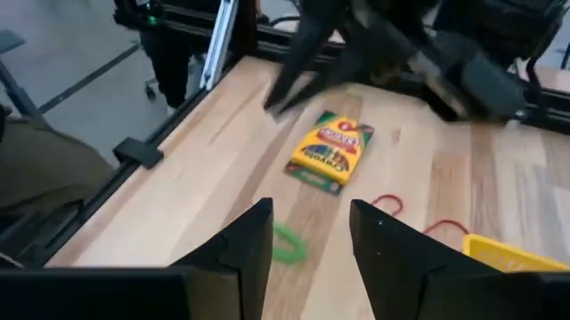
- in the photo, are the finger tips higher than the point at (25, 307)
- Yes.
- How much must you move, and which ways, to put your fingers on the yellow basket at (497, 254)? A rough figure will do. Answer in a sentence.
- Head 16 centimetres to the right, 9 centimetres down and 9 centimetres forward.
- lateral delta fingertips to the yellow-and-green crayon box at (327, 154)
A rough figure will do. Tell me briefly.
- Approximately 4 centimetres to the right.
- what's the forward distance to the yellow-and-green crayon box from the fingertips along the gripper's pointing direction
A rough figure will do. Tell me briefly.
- Estimated 23 centimetres.
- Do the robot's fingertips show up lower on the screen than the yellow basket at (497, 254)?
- No.
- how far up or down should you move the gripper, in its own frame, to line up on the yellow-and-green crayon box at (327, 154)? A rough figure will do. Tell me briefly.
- Move the gripper 6 centimetres down.
